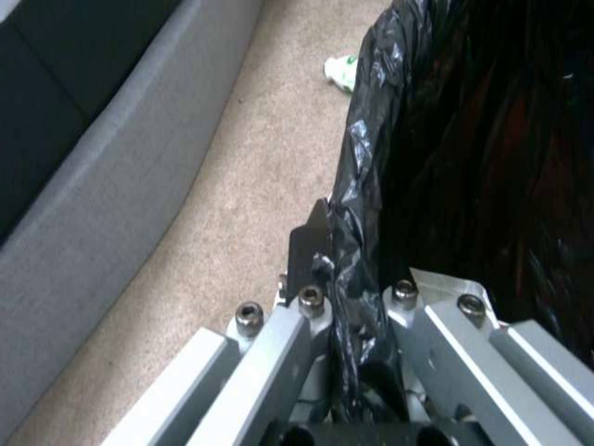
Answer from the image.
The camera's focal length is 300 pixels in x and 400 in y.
Point (49, 256) from point (262, 180), distance?
(A) 0.59 m
(B) 1.76 m
(C) 0.34 m
(D) 1.02 m
(C)
Need depth of point (304, 199) from the camera.
(A) 1.25 m
(B) 0.54 m
(C) 0.82 m
(B)
Depth of point (204, 202) from the viewer?
(A) 0.15 m
(B) 0.30 m
(C) 0.60 m
(D) 0.07 m
(C)
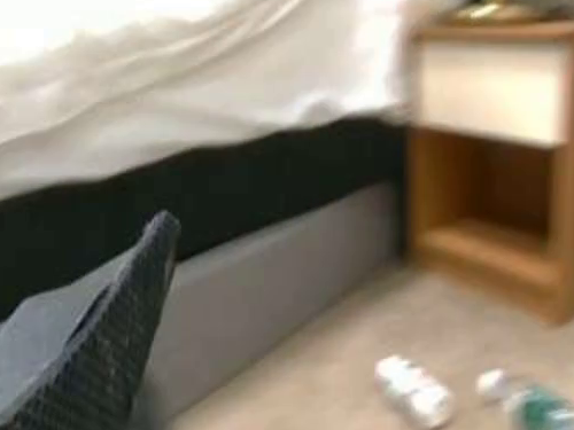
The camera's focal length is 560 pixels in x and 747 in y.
Point (133, 108) from point (369, 186), distance?
(A) 0.59 m
(B) 1.22 m
(C) 0.29 m
(A)
Need depth of point (133, 108) from the camera.
(A) 0.84 m
(B) 2.59 m
(C) 1.47 m
(D) 0.48 m
(A)
Depth of point (552, 367) from the viewer?
(A) 0.93 m
(B) 1.35 m
(A)
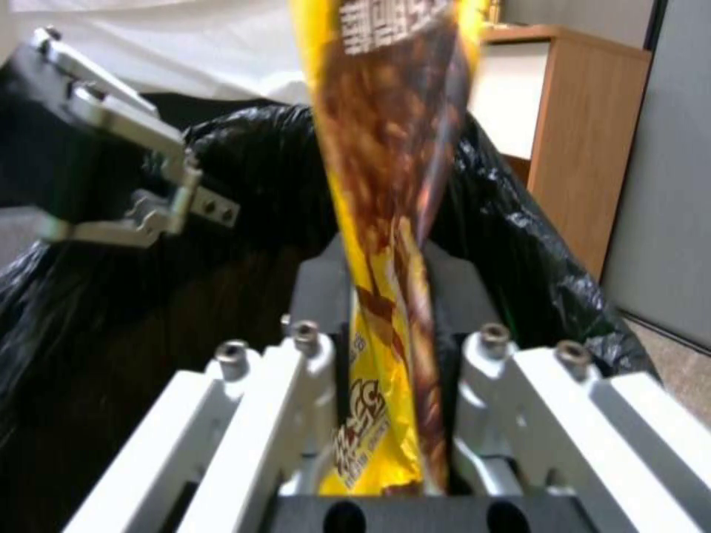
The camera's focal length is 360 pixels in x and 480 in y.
Point (212, 143) from point (618, 61), distance?
(A) 0.49 m
(B) 0.78 m
(C) 0.31 m
(B)
Need depth of point (552, 99) from the camera.
(A) 0.60 m
(B) 0.28 m
(A)
Depth of point (212, 143) from the viewer?
(A) 0.12 m
(B) 0.18 m
(C) 0.08 m
(B)
